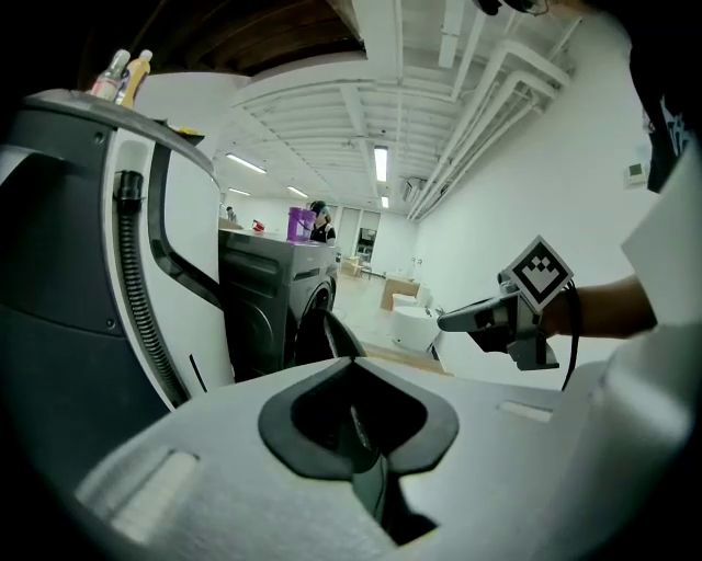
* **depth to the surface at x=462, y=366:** 1274 mm
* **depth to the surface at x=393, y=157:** 2447 mm
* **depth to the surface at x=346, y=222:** 5110 mm
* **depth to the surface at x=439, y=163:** 1855 mm
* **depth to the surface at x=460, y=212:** 2164 mm
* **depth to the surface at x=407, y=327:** 1985 mm
